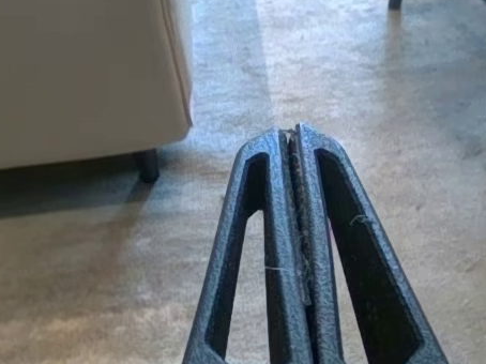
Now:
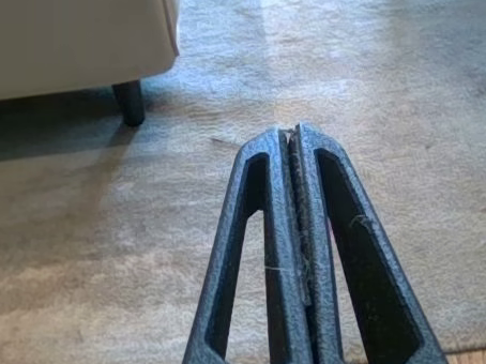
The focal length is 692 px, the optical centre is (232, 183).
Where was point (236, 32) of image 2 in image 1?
[242, 90]
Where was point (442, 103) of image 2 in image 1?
[432, 165]
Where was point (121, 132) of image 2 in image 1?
[138, 188]
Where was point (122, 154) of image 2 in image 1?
[139, 210]
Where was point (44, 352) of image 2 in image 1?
out of view
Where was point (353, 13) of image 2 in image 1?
[351, 73]
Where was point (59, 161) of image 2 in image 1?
[81, 215]
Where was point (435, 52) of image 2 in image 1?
[426, 114]
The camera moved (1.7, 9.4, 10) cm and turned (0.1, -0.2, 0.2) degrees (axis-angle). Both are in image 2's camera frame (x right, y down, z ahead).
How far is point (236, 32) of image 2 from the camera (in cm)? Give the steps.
In image 1: (242, 90)
Lens distortion: small
Without the rotation = (242, 90) rotated by (-0.1, 0.2, -0.2) degrees = (244, 91)
Parallax in y = 91 - 32 = 59 px
Pixels from centre = 91 - 183 = -92 px
Depth = (focal length * move down - pixels from centre * move ahead) / parallax = (692 * 9.4 - (-92) * 10) / 59 = (6504.8 - (-920)) / 59 = 7424.8 / 59 = 125.8 cm
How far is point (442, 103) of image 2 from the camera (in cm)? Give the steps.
In image 1: (432, 165)
Lens distortion: small
Without the rotation = (432, 165) rotated by (-0.1, 0.2, -0.2) degrees = (435, 165)
Parallax in y = 165 - 103 = 62 px
Pixels from centre = 165 - 183 = -18 px
Depth = (focal length * move down - pixels from centre * move ahead) / parallax = (692 * 9.4 - (-18) * 10) / 62 = (6504.8 - (-180)) / 62 = 6684.8 / 62 = 107.8 cm
